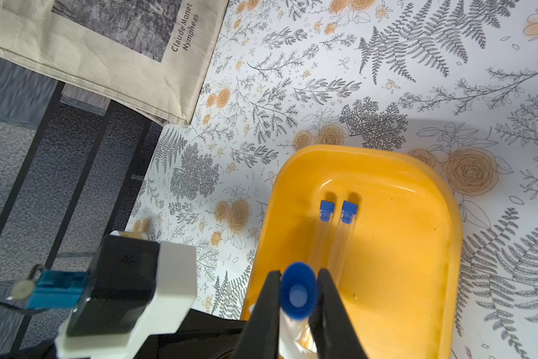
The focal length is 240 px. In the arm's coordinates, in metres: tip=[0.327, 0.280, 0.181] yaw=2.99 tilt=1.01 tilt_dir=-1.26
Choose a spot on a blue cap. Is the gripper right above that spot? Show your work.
Blue cap: at (297, 284)
Going straight down, the gripper lands at: (402, 268)
Offset right in the image ≈ 0.007 m (as if seen from straight overhead; perspective puts the point's pixel left of the landing spot)
Offset up in the image ≈ 0.001 m
Image right, in the arm's axes = (cos(yaw), sin(yaw)) = (cos(2.99), sin(2.99)) = (-0.989, 0.151)
Image up, in the arm's axes = (-sin(yaw), cos(yaw)) = (-0.151, -0.989)
Move = offset right × image right + offset up × image up = 0.007 × (-0.989, 0.151) + 0.001 × (-0.151, -0.989) = (-0.007, 0.000) m
Goal = tip + move = (0.327, 0.280) + (-0.007, 0.000) = (0.320, 0.280) m
Distance to move = √((-0.007)² + 0.000²) = 0.007 m
Lined up (within 0.02 m)? 0.007 < 0.02, so yes
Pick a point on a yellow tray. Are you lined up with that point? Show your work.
Yellow tray: at (399, 281)
Going straight down, the gripper lands at: (402, 268)
Offset right in the image ≈ -0.004 m
Offset up in the image ≈ -0.011 m
Image right, in the arm's axes = (cos(yaw), sin(yaw)) = (cos(2.99), sin(2.99)) = (-0.989, 0.151)
Image up, in the arm's axes = (-sin(yaw), cos(yaw)) = (-0.151, -0.989)
Move = offset right × image right + offset up × image up = -0.004 × (-0.989, 0.151) + (-0.011) × (-0.151, -0.989) = (0.006, 0.010) m
Goal = tip + move = (0.327, 0.280) + (0.006, 0.010) = (0.333, 0.290) m
Distance to move = √(0.006² + 0.010²) = 0.012 m
Lined up (within 0.02 m)? 0.012 < 0.02, so yes
